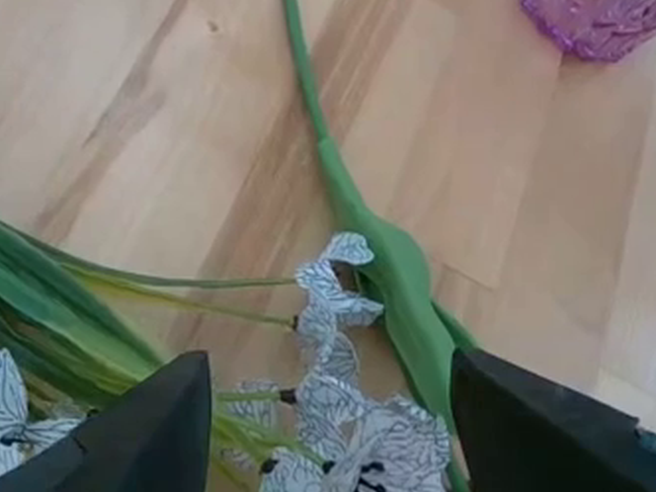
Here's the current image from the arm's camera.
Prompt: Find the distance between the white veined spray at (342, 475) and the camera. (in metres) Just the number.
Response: 0.153

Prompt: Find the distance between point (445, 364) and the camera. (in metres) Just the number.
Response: 0.191

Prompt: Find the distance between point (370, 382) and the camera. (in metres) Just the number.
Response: 0.202

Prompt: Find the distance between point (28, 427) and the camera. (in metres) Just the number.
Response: 0.129

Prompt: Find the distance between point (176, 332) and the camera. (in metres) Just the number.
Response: 0.184

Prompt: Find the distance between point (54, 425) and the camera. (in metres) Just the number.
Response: 0.132

